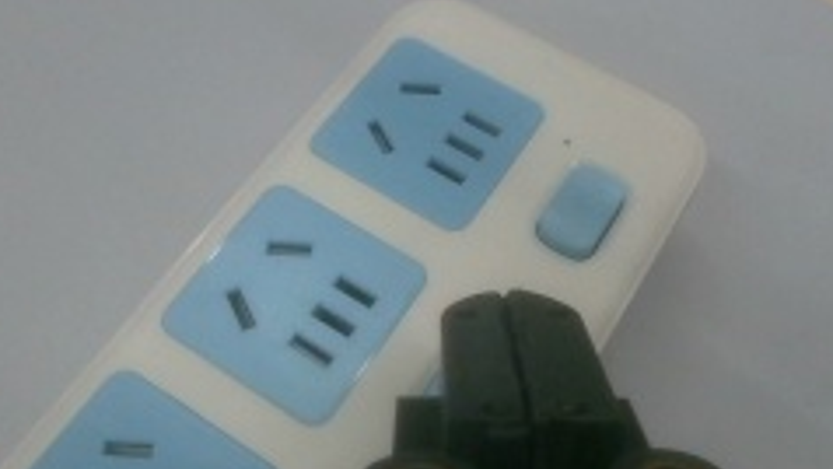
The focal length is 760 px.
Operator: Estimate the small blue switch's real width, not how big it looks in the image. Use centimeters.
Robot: 1.2 cm
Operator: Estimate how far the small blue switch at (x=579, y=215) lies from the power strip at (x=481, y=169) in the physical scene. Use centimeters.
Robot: 2.1 cm
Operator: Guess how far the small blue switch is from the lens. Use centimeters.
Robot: 14.0 cm
